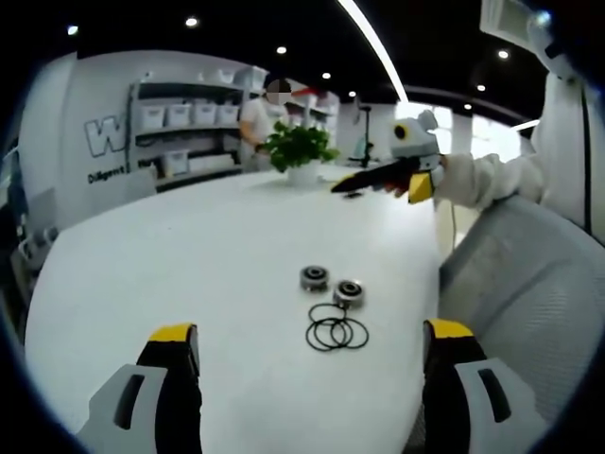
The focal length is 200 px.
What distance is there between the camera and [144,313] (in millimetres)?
189

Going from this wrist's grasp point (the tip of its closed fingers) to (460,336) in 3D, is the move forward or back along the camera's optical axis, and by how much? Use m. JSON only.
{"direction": "back", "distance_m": 0.048}

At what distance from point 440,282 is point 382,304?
0.180m

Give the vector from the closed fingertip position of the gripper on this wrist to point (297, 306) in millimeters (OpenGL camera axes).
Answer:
(-16, -35, -126)

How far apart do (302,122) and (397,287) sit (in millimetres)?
3760

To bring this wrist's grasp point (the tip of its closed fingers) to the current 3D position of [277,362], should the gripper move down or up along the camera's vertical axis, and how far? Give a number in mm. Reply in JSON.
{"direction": "down", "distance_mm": 69}

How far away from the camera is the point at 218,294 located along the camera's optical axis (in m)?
0.250

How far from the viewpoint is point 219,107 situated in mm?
1849

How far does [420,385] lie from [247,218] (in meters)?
0.507

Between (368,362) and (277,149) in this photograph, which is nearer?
(368,362)

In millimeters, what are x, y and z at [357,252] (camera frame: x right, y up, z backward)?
(96, -37, -374)

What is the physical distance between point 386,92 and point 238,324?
18.445ft

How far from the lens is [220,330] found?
19.5 cm

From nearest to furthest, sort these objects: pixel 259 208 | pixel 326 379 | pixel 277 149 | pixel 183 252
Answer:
pixel 326 379 < pixel 183 252 < pixel 259 208 < pixel 277 149

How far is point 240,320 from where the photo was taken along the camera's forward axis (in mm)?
213

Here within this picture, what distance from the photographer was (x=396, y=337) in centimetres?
19.3

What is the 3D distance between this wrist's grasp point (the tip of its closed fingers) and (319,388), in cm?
8.6

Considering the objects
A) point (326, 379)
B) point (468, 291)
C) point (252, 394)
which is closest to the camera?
point (252, 394)

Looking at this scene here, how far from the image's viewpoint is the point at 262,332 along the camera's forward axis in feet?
0.657

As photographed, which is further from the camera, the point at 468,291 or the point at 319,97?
the point at 319,97

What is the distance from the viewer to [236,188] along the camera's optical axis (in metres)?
0.870

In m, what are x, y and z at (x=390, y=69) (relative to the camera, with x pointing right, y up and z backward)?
(1.445, 2.819, -2.397)

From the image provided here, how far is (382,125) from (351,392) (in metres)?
5.358

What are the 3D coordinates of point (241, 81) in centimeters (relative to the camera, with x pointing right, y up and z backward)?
(-89.2, 204.4, -205.8)

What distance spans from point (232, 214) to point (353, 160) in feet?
6.274

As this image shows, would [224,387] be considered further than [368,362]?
No

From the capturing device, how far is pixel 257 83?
2203 millimetres
